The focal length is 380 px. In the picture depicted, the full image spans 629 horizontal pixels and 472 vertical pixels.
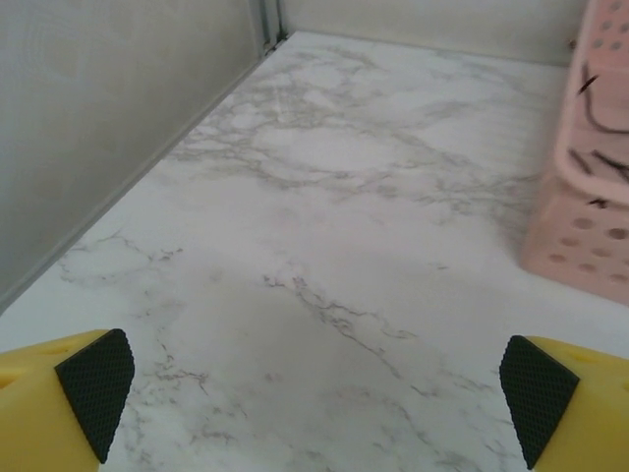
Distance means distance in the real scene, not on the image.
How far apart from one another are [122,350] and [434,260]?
193 mm

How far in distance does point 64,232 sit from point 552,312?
350 millimetres

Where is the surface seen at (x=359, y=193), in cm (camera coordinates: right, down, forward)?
(3.4, -3.1, 28.3)

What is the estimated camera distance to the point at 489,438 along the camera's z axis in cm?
17.6

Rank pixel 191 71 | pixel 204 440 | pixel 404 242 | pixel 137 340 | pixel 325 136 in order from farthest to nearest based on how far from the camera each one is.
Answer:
pixel 191 71, pixel 325 136, pixel 404 242, pixel 137 340, pixel 204 440

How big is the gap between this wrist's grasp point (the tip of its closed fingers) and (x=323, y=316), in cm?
12.8

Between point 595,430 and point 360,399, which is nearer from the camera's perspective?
point 595,430

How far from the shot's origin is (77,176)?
1.032 feet

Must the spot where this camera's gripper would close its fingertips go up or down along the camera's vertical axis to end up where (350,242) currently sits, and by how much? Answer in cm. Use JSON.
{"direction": "up", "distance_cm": 2.5}

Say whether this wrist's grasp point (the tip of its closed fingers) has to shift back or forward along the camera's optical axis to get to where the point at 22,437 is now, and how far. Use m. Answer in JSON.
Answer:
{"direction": "back", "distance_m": 0.032}

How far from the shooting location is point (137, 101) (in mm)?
354

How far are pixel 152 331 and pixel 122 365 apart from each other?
5.57 inches

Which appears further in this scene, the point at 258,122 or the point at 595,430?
the point at 258,122

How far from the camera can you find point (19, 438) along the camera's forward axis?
0.06 meters

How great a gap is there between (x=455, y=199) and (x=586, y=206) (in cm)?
10.3

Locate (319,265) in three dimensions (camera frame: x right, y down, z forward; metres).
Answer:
(0.005, 0.019, 0.245)

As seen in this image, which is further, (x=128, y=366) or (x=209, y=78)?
(x=209, y=78)

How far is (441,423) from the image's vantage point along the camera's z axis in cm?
18.2

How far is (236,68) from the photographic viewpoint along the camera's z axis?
0.47 meters

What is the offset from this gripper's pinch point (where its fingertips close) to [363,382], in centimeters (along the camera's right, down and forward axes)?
(2.5, 4.6, 10.1)

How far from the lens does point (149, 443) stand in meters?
0.18

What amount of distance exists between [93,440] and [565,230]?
0.21 meters

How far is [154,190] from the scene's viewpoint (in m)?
0.30

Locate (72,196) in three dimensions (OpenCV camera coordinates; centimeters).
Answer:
(-19.8, -3.2, 31.2)

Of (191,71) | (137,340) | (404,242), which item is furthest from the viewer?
(191,71)

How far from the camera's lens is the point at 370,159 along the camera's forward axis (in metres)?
0.30

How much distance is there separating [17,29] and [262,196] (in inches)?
7.75
